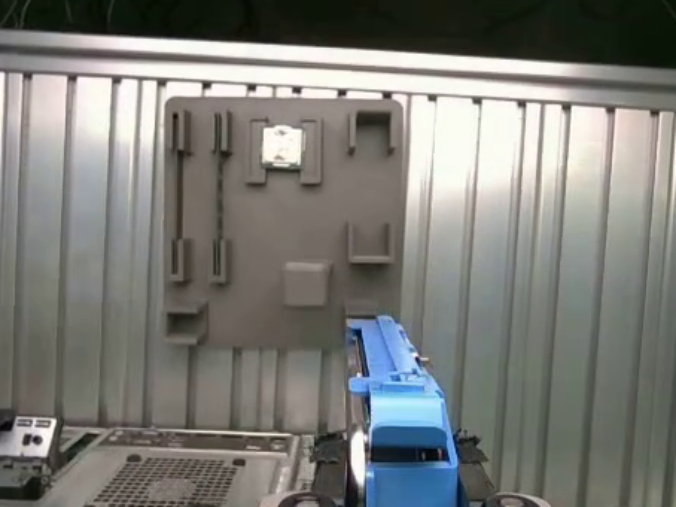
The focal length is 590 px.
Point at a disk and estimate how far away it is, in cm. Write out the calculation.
Position in the image: (395, 394)
Edges: (367, 453), (456, 445)
Span in pixels = sqrt((456 - 367)^2 + (453 - 445)^2) = 89 px
Physical span: about 2.1 cm
Distance = focal length * physical span / span in pixels = 590 * 2.1 / 89 = 13.9 cm
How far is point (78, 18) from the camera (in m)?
1.321
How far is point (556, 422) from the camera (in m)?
0.524
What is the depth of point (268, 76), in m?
0.510
